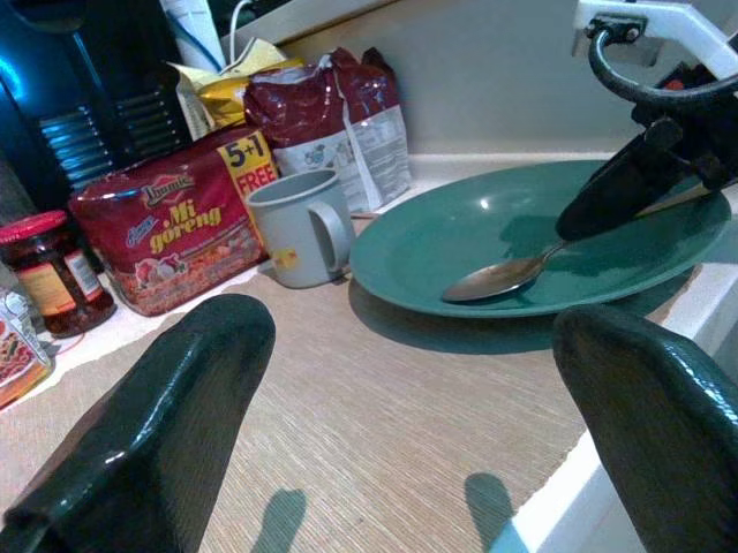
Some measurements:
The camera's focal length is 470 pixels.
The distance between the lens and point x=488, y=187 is 0.407 meters.
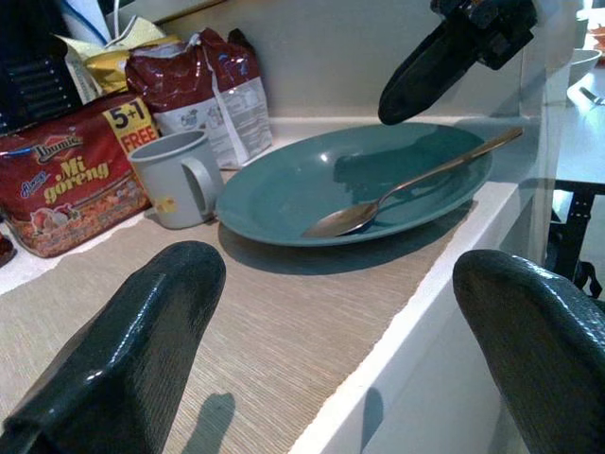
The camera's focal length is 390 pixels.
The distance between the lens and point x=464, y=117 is 0.375 meters.
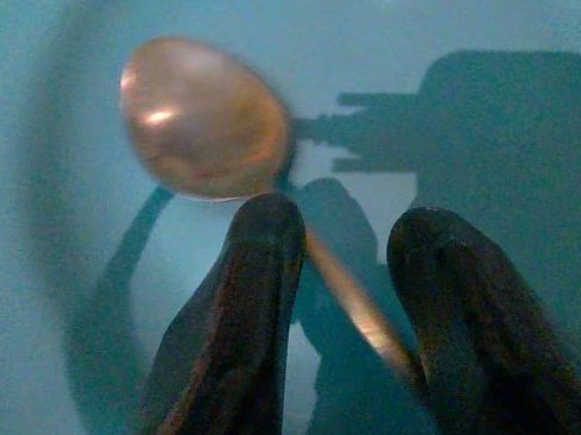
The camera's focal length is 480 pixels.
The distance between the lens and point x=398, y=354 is 0.102 meters.
